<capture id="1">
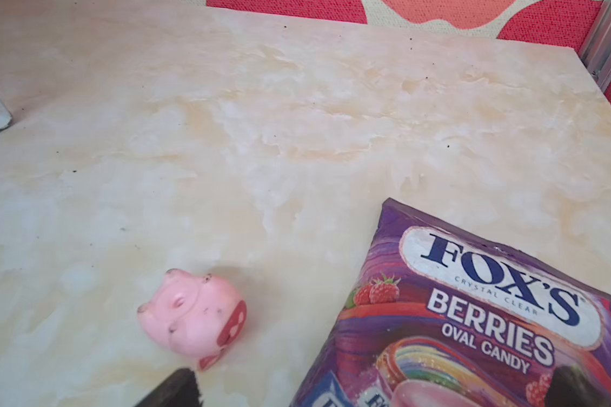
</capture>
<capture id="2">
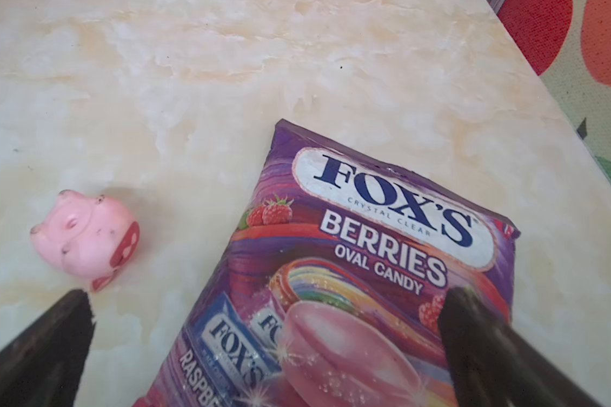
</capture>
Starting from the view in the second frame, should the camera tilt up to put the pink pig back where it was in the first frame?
yes

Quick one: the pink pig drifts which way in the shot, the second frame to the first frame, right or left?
right

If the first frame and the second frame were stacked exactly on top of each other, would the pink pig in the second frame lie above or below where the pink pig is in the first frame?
above

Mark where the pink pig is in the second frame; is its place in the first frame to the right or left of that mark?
right

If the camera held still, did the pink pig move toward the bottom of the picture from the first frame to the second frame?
no

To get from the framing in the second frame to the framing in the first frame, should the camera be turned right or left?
left

